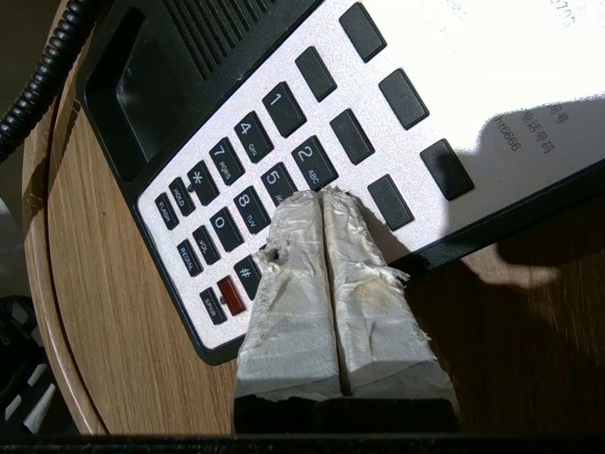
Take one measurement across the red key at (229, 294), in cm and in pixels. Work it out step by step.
True span ≈ 1.4 cm
Opposite edges: (222, 279), (239, 313)
Span in the image = √((239 − 222)² + (313 − 279)²) = 38 px
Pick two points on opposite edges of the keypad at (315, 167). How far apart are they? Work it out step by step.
True span ≈ 1.4 cm
Opposite edges: (302, 143), (325, 184)
Span in the image = √((325 − 302)² + (184 − 143)²) = 47 px
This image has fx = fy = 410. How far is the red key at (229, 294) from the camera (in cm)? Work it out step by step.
Depth = focal length × true span ÷ span in the image = 410 × 1.4 ÷ 38 = 15.1 cm
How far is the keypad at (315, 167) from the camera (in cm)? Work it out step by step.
Depth = focal length × true span ÷ span in the image = 410 × 1.4 ÷ 47 = 12.2 cm
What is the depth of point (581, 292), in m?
0.133
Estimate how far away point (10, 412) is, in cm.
48.3
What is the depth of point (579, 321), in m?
0.135
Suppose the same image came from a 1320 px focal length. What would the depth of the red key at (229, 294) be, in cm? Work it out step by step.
Depth = focal length × true span ÷ span in the image = 1320 × 1.4 ÷ 38 = 48.6 cm
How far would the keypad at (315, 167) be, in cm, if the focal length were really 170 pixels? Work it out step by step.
Depth = focal length × true span ÷ span in the image = 170 × 1.4 ÷ 47 = 5.1 cm
